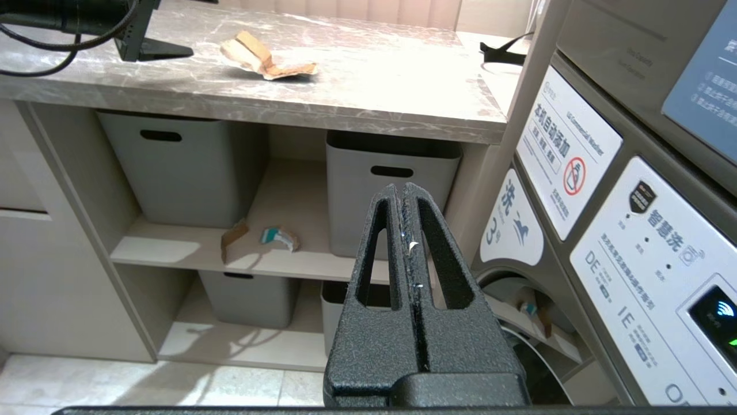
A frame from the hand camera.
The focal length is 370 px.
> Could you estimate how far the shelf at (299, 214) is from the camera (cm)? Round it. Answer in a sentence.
The z-distance from the camera to the shelf at (299, 214) is 93 cm.
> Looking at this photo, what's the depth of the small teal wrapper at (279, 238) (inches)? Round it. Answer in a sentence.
The camera is separated from the small teal wrapper at (279, 238) by 34 in.
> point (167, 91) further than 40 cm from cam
Yes
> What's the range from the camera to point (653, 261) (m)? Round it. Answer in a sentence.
Relative to the camera, point (653, 261) sits at a depth of 0.22 m.
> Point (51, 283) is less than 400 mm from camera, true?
No
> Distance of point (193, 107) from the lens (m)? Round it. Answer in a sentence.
Point (193, 107) is at a depth of 0.51 m.
